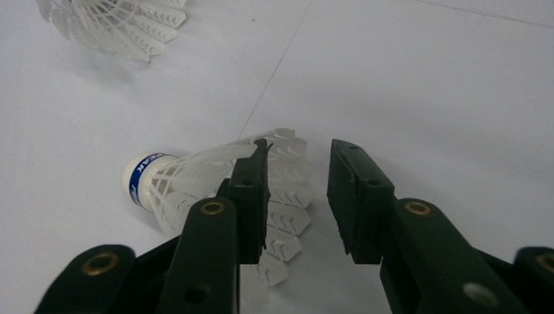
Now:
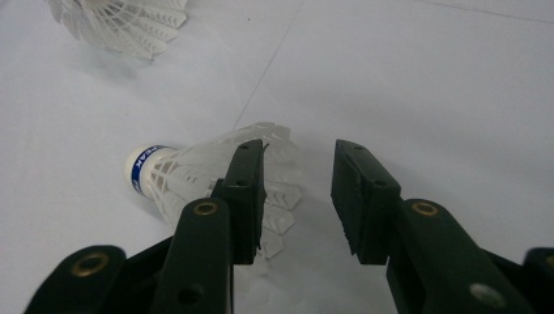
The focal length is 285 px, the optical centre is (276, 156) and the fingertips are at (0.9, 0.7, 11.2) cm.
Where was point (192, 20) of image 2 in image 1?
[192, 19]
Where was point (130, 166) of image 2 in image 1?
[127, 176]
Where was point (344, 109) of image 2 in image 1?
[352, 113]
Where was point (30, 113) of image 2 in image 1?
[17, 117]
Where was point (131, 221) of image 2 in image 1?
[126, 234]
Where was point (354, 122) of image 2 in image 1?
[363, 126]
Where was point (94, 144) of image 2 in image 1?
[87, 153]
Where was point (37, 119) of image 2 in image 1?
[24, 125]
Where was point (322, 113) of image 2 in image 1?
[330, 118]
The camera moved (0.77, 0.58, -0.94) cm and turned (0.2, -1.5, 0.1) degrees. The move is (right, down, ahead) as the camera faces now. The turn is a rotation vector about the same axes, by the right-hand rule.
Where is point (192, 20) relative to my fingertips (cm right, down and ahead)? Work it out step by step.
Match in image 1: (192, 19)
Lens distortion: small
Corrected for the turn = (192, 19) rotated by (-0.2, 1.5, -0.1) degrees = (200, 21)
Disparity in x = 200 − 192 = 8 px, too small to triangulate
Depth ≈ 18.7 cm
Right of the camera = (x − centre x) × depth ÷ focal length = (192 − 276) × 18.7 ÷ 285 = -5.5 cm
Down from the camera = (y − centre y) × depth ÷ focal length = (20 − 156) × 18.7 ÷ 285 = -8.9 cm
From the fingertips = (right, down, depth) − fingertips = (-5.5, -8.9, 18.7) − (0.9, 0.7, 11.2) = (-6.4, -9.6, 7.5) cm
Would the fingertips close on that exact spot? no
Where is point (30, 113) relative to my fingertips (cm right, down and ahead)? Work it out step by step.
Match in image 1: (17, 117)
Lens distortion: small
Corrected for the turn = (17, 117) rotated by (-0.2, 1.5, -0.1) degrees = (30, 119)
Disparity in y = 119 − 113 = 6 px, too small to triangulate
Depth ≈ 18.1 cm
Right of the camera ≈ -15.8 cm
Down from the camera ≈ -2.8 cm
From the fingertips = (right, down, depth) − fingertips = (-15.8, -2.8, 18.1) − (0.9, 0.7, 11.2) = (-16.7, -3.5, 6.9) cm
Would the fingertips close on that exact spot? no
